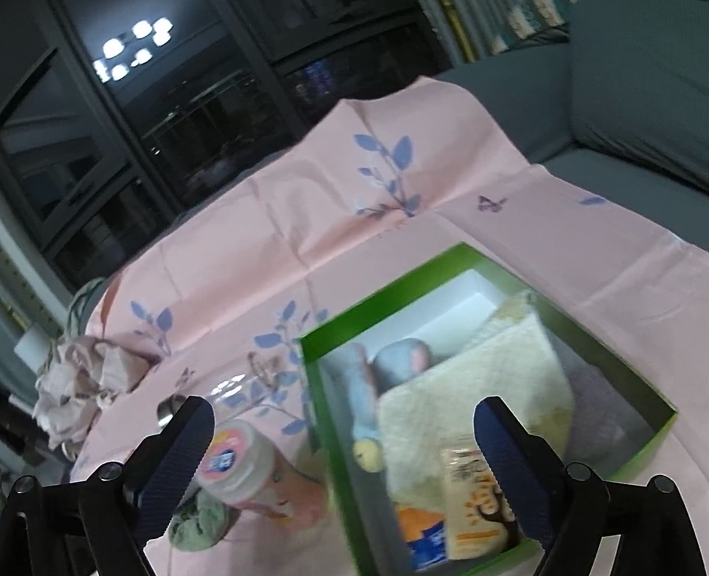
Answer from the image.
Question: Say whether the blue plush toy at (367, 396) is located less than 90 millimeters from the camera that shot this. Write 1 for yes and 0 for no.
Answer: 0

Question: Camera distance of the yellow tissue pack at (471, 508)? A rough figure will do.
Answer: I'd say 145 millimeters.

Question: Could you work out the distance between the green cardboard box at (342, 486) and the blue plush toy at (367, 396)? A rough figure will do.
Answer: 64 millimeters or so.

Question: Which one is closer up, the green cardboard box at (342, 486) or the cream waffle towel at (477, 391)?
Answer: That would be the cream waffle towel.

